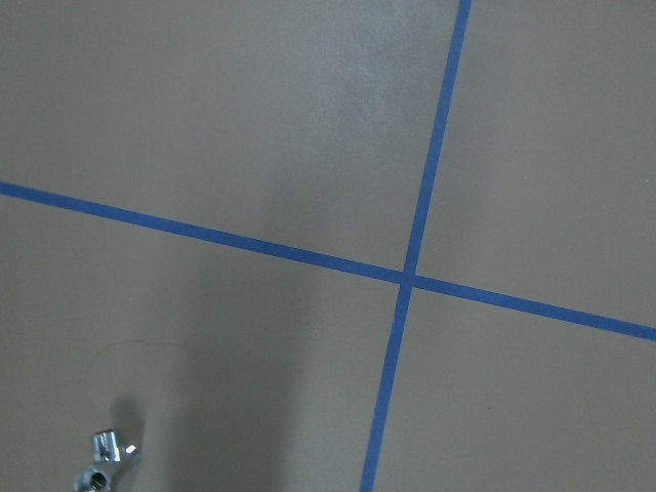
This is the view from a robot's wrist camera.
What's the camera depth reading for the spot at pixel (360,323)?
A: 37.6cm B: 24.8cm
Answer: A
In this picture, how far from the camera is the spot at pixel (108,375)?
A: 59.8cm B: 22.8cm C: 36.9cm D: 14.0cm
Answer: C
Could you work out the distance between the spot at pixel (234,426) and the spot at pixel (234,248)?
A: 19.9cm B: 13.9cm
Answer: B
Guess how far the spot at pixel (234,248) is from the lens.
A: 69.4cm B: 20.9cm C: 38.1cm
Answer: C
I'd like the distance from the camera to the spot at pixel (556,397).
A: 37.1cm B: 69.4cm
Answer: A
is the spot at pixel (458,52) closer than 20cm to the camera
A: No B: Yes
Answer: A
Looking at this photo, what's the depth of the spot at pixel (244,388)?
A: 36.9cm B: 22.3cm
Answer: A
